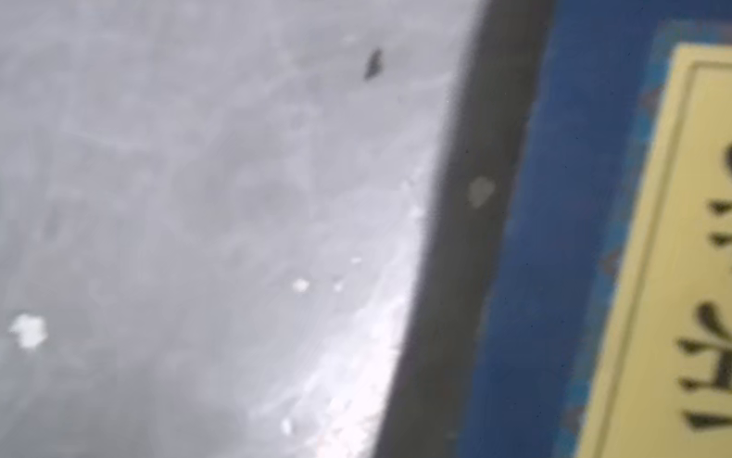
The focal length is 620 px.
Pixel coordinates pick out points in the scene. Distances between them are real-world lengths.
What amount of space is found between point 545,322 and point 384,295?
23mm

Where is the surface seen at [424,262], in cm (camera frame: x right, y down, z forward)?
(0.8, 0.5, 10.0)

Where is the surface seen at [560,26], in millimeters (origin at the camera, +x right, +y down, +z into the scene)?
(25, -25, 99)

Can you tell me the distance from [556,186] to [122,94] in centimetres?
6.0

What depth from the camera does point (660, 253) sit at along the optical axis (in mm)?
88

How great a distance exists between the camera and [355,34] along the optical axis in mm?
94

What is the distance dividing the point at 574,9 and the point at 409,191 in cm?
3.0

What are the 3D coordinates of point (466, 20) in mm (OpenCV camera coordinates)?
(13, -27, 99)

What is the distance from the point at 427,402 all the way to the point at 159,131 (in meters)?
0.057

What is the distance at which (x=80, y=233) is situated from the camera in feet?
0.268

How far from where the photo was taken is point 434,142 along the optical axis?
0.325 feet

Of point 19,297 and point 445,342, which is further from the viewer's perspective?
point 445,342

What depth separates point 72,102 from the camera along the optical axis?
81 mm

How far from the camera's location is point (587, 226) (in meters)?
0.091

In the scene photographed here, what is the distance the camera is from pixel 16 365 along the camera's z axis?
7.9 centimetres

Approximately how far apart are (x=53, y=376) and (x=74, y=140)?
31mm

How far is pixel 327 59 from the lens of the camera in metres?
0.093

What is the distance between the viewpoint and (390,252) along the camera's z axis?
0.098 metres
